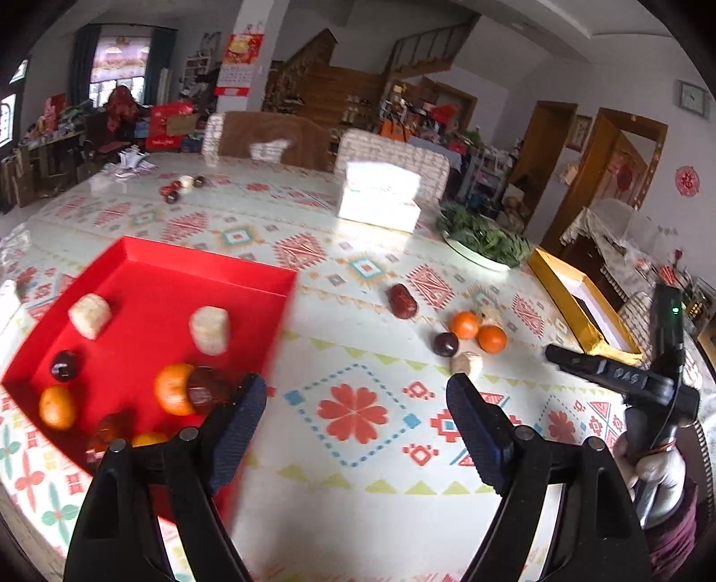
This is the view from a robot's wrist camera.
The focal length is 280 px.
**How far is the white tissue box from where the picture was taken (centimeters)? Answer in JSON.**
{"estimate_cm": 44.3}

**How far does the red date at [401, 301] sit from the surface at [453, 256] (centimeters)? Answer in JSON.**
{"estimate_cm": 23.4}

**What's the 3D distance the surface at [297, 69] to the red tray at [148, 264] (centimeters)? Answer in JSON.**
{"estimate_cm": 407.6}

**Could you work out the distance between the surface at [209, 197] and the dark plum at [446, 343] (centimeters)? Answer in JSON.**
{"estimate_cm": 45.8}

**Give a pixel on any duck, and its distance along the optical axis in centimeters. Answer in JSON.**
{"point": null, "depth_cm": null}

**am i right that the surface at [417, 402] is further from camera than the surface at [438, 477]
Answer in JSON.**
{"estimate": true}

